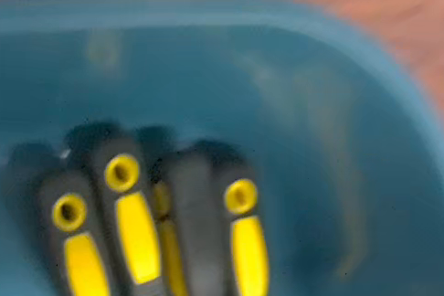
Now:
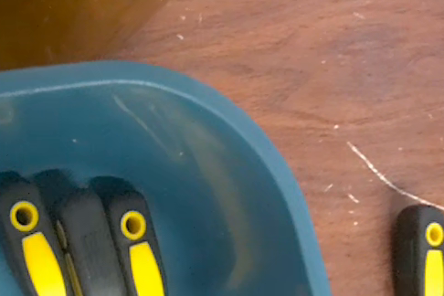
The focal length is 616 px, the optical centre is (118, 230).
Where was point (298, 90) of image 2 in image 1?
[423, 67]
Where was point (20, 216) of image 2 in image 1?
[118, 173]
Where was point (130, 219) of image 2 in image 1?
[238, 190]
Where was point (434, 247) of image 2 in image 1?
out of view
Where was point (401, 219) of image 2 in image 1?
out of view
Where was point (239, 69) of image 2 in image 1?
hidden
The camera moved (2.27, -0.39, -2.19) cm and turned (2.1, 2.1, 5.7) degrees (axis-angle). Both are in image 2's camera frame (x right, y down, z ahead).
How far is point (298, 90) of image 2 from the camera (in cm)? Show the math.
Same point in image 1: (423, 67)
Lens distortion: small, but non-square pixels can throw off triangulation
Estimated depth ≈ 24.5 cm
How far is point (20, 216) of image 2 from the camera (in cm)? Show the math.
Same point in image 1: (118, 173)
Lens distortion: small
Corrected for the turn = (118, 173) rotated by (-2.1, -2.1, -5.7) degrees = (91, 197)
Parallax in x = 91 - 20 = 71 px
Pixels from centre = 91 - 118 = -27 px
Depth = (focal length × move right - pixels from centre × move ahead) / parallax = (616 × 2.27 - (-27) × (-2.19)) / 71 = (1398.32 - 59.13) / 71 = 1339.19 / 71 = 18.9 cm
